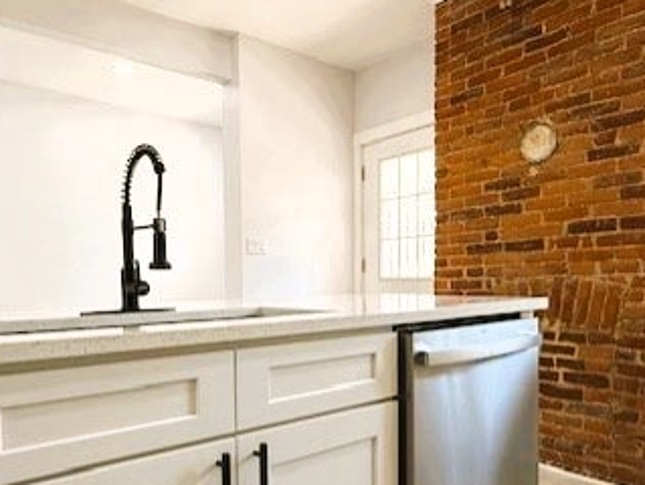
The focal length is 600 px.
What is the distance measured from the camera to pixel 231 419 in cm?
110

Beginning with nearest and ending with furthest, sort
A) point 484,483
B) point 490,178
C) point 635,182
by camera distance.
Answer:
1. point 484,483
2. point 635,182
3. point 490,178

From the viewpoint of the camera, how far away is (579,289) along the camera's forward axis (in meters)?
2.89

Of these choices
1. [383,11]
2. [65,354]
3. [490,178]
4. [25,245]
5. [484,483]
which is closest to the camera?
[65,354]

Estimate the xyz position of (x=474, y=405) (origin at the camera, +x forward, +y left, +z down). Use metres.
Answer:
(1.57, -0.41, 0.44)

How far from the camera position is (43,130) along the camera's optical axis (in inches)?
206

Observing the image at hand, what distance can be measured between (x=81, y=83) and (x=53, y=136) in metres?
0.54

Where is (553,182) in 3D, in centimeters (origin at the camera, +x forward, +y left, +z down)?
(305, -116, -28)

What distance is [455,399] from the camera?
1521mm

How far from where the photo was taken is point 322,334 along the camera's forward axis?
1278 mm

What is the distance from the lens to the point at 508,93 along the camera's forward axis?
332 cm

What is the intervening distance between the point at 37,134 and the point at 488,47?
3.77 m

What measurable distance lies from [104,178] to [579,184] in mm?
4150

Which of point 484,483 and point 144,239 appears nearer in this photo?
point 484,483

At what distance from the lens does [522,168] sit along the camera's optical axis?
10.5ft

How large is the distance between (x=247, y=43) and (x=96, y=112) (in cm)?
188

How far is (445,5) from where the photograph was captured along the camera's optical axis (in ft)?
12.2

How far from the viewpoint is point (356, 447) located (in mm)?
1327

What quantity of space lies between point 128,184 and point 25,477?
35.4 inches

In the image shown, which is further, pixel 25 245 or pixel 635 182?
pixel 25 245

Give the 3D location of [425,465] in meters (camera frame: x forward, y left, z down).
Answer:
(1.43, -0.25, 0.56)

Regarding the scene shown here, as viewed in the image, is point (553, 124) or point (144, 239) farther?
point (144, 239)

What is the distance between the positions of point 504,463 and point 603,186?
5.50ft
